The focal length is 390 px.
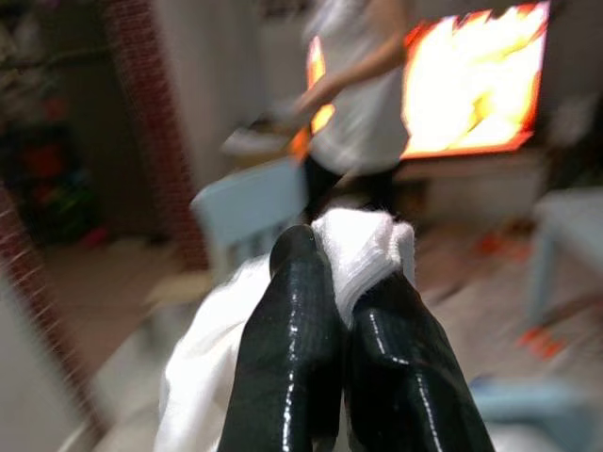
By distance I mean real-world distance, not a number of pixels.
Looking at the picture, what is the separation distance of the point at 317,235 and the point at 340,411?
0.033 m

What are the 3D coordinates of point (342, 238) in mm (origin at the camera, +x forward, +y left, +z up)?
(73, -7, -2)

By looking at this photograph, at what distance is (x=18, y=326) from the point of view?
0.888m

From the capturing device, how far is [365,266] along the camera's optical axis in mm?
67

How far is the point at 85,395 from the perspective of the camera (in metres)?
1.030

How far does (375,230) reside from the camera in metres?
0.070

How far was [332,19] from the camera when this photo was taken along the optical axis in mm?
1070

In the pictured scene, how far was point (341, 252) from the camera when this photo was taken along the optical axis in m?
0.071

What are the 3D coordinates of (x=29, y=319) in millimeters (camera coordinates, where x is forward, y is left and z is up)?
(899, 668, -222)

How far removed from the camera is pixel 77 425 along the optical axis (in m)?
1.004

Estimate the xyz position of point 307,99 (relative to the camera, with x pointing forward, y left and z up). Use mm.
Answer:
(1055, -3, 359)

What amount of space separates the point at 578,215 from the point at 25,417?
4.756 ft

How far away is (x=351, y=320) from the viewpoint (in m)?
0.062

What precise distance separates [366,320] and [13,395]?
1134 mm

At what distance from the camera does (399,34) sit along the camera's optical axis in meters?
1.008

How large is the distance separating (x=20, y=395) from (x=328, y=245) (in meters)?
1.129

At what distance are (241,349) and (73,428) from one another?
1231 mm

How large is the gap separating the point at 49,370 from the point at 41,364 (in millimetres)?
24
